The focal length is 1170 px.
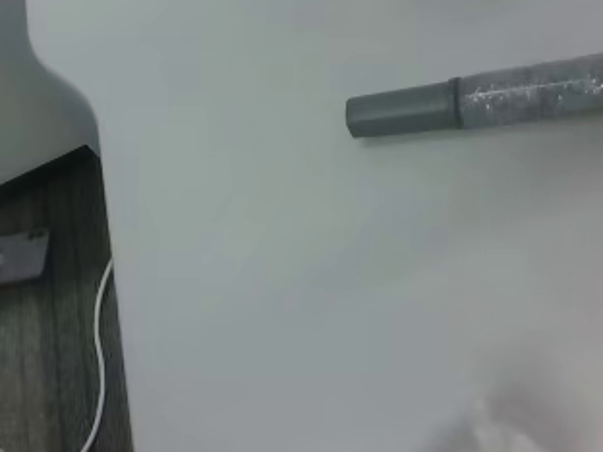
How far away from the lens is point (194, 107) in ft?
1.213

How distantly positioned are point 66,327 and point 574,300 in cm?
125.5

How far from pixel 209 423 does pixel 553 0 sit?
0.494 feet

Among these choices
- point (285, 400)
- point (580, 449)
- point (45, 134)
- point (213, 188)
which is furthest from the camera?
point (45, 134)

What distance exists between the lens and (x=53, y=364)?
4.777ft

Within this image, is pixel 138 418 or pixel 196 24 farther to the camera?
pixel 196 24

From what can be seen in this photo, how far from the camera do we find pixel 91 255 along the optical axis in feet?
4.992

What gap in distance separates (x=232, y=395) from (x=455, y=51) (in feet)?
0.383

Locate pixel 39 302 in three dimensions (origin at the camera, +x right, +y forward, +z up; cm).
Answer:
(-34.2, 151.8, -10.0)

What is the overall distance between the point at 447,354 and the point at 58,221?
134.4 centimetres

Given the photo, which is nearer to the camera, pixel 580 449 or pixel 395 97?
pixel 580 449

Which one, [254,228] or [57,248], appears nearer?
[254,228]

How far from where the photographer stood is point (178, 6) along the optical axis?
39.8 centimetres

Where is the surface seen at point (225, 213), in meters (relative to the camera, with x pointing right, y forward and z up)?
(-0.022, 0.341, 0.004)

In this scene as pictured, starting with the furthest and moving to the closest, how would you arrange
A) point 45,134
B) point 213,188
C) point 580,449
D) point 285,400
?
point 45,134
point 213,188
point 285,400
point 580,449

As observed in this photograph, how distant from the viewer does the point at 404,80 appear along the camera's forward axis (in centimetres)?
34.0

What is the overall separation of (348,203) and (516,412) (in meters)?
0.078

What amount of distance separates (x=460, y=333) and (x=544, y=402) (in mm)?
27

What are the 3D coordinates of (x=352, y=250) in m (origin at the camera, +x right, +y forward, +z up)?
(0.014, 0.316, -0.006)

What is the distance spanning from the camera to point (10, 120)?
151.1 centimetres

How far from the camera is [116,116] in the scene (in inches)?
15.04

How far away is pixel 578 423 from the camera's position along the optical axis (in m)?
0.267

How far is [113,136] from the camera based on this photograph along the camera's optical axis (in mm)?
379
